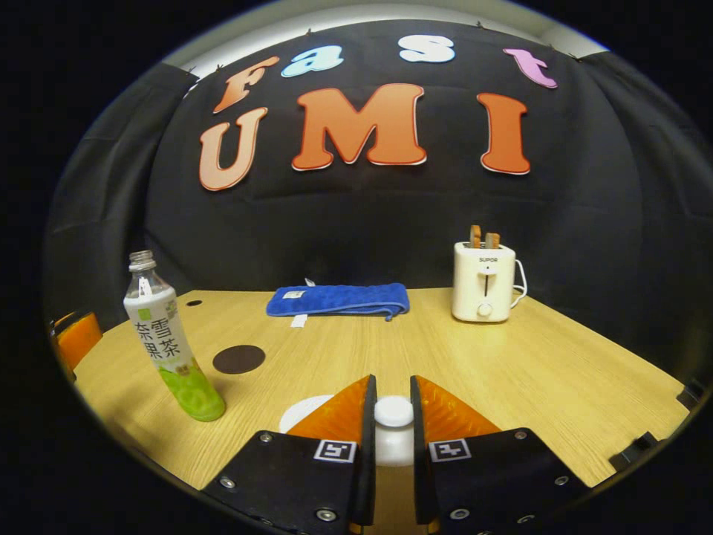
Is the cream toaster at (484, 281) at a shallower depth than the white teacup lid at (394, 413)?
[a] Yes
[b] No
-> [b] No
Which is more close to camera, the folded blue towel at (339, 300) or the coaster at (240, 360)?
[a] the coaster
[b] the folded blue towel
-> [a] the coaster
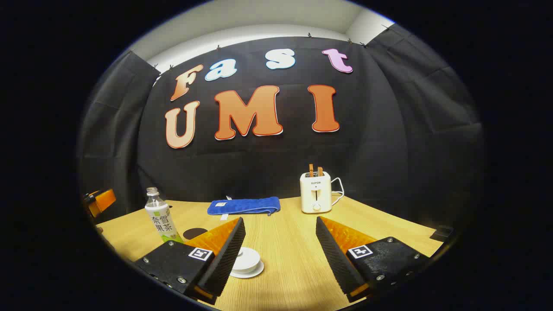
Is the counter at (284, 246) at a shallower depth than point (317, 66)?
[a] No
[b] Yes
-> [b] Yes
